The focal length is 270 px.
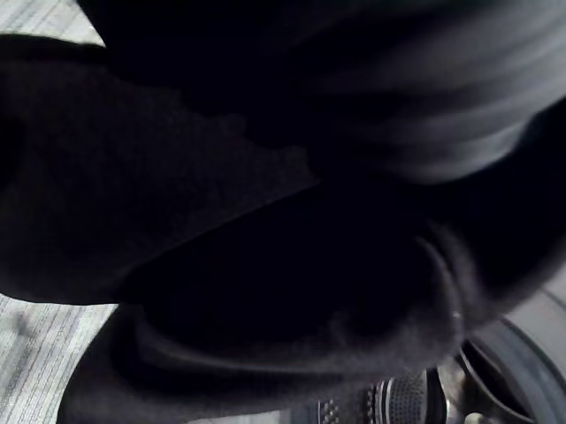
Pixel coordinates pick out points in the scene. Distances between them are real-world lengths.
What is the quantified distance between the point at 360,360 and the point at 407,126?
6.2 cm

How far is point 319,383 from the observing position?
7.3cm

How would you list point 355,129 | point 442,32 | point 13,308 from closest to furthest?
point 442,32, point 355,129, point 13,308

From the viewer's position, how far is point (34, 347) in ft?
1.357

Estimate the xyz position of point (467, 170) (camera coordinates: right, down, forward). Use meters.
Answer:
(0.050, -0.014, 0.074)

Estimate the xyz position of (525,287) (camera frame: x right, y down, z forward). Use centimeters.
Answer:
(6.8, 1.9, 7.6)

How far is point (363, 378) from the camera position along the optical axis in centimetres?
7.3

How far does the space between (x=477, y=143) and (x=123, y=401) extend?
117 millimetres

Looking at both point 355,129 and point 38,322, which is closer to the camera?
point 355,129

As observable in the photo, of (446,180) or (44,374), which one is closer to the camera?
(446,180)

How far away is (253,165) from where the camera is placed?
7.5 centimetres

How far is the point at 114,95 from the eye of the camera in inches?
2.99

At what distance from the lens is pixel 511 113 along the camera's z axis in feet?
0.202

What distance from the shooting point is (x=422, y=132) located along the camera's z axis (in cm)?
6.5

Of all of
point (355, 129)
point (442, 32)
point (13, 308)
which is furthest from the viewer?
point (13, 308)

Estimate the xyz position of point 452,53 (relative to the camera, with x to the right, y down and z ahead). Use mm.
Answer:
(31, -32, 50)

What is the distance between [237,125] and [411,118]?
4.4 cm

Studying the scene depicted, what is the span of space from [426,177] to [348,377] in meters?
0.060

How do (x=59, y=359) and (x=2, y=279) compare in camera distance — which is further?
(x=59, y=359)

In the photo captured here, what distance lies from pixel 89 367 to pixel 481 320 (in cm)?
11.5

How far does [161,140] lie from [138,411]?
0.075m

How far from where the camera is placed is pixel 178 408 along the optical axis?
72 millimetres

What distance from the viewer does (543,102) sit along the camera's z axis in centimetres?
6.1
